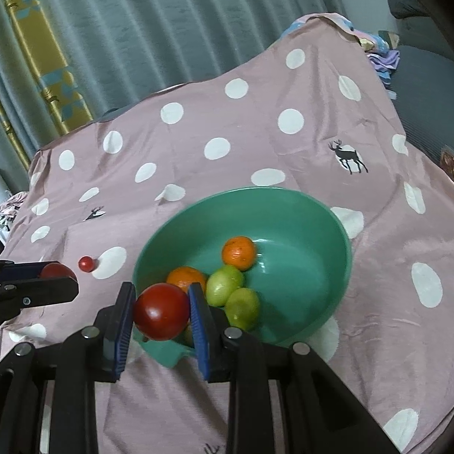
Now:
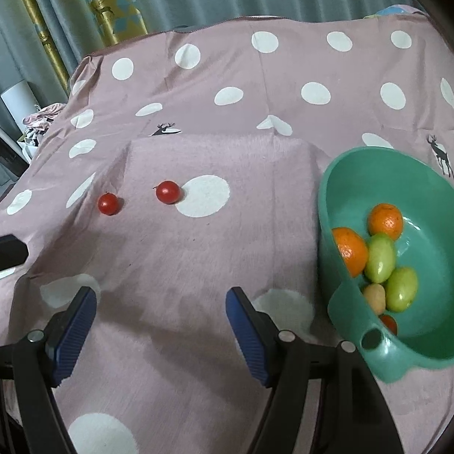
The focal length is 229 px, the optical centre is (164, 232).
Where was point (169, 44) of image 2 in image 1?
[97, 134]
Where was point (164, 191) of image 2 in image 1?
[83, 263]
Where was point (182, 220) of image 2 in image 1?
[95, 282]
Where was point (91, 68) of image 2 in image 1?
[43, 161]
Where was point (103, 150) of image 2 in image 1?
[53, 235]
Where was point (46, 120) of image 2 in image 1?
[14, 208]
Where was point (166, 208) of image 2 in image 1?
[86, 275]
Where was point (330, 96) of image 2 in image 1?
[230, 146]
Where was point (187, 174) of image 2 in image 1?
[102, 249]
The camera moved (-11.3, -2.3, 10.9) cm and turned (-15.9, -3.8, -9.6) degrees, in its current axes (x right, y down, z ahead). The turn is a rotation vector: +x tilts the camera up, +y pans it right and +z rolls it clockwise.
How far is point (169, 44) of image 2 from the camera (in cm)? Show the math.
Same point in image 1: (97, 134)
Lens distortion: too large to triangulate
Depth by eye: about 43.3 cm
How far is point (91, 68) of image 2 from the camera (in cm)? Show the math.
Same point in image 1: (43, 161)
Lens distortion: too large to triangulate
Depth by eye: about 52.6 cm
